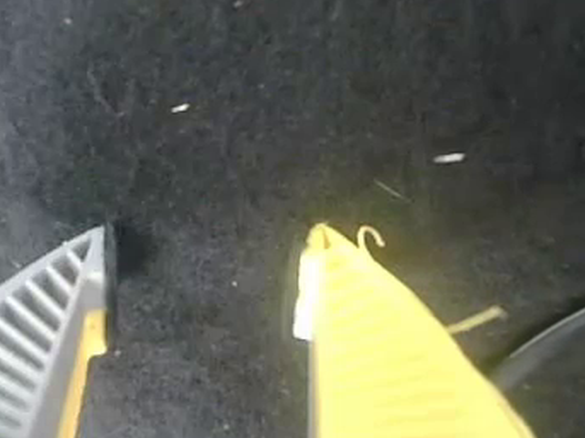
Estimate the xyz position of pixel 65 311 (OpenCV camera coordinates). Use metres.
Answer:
(-0.029, 0.012, 0.099)

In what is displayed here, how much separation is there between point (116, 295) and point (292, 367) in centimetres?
3.4

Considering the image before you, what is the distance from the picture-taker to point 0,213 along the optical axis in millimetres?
109

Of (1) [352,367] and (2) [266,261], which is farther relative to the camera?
(2) [266,261]

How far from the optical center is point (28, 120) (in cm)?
10.2

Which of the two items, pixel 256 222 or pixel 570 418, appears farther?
pixel 570 418

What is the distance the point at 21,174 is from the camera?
0.348 ft

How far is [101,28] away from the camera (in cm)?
9.7

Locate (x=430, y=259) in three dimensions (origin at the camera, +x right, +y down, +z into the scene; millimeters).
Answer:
(21, 6, 124)

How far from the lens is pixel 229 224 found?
116 mm

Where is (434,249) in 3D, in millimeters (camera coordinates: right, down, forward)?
(21, 4, 123)

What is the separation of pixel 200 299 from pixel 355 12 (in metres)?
0.050

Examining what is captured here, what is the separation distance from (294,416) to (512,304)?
40 millimetres

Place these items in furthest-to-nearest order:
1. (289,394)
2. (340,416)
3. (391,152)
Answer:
(289,394) > (391,152) > (340,416)

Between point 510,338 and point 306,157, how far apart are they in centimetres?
5.0

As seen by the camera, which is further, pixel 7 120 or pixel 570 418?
pixel 570 418

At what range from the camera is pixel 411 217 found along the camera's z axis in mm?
120

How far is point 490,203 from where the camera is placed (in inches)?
4.73

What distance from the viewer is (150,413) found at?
133 mm

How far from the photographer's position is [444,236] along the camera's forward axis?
4.81 inches

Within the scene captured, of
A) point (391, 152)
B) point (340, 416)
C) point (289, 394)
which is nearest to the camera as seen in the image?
point (340, 416)
